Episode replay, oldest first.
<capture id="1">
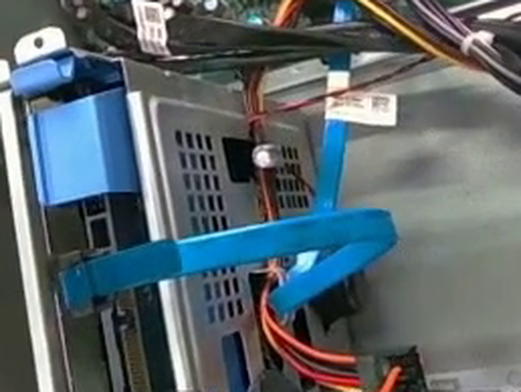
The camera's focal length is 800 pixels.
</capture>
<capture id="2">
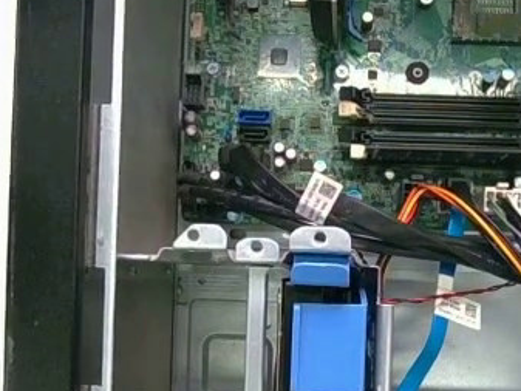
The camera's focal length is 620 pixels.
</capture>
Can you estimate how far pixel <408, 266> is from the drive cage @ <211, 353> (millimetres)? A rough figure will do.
115 mm
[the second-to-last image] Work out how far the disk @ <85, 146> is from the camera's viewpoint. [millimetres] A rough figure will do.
212 mm
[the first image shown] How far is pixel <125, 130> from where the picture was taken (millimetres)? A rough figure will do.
219 mm
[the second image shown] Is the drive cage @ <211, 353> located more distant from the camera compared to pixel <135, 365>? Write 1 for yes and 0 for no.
1
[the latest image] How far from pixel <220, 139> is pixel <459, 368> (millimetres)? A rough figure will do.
177 mm
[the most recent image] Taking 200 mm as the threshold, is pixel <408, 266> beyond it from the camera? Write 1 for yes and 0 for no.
1
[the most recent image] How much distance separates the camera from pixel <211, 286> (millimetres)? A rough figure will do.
329 mm
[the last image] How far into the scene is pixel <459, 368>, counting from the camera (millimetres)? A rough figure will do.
316 mm
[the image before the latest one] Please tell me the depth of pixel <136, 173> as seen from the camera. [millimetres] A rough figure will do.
219 mm
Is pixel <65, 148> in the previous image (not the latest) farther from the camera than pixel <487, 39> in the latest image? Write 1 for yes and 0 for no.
0
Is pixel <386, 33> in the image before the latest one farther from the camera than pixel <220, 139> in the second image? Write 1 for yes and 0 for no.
0
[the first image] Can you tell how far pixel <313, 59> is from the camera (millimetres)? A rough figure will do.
313 mm
